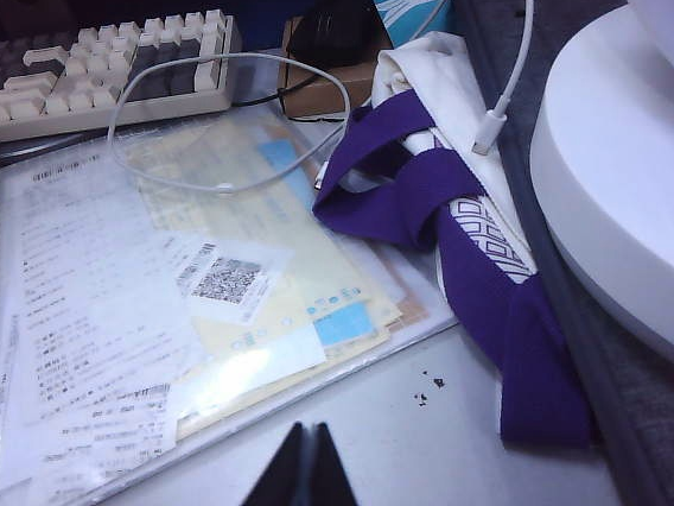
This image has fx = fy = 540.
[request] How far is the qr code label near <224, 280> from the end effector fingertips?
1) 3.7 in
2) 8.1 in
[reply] 2) 8.1 in
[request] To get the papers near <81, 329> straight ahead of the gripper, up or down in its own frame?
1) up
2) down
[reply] 2) down
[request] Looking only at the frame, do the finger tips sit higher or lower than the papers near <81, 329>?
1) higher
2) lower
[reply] 2) lower
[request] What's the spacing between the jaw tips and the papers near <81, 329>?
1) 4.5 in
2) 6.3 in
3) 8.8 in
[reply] 3) 8.8 in
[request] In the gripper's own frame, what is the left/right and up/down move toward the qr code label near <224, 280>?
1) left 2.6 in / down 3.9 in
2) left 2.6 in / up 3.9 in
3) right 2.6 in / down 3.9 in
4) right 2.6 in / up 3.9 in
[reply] 1) left 2.6 in / down 3.9 in
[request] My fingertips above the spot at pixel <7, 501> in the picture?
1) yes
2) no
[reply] 1) yes
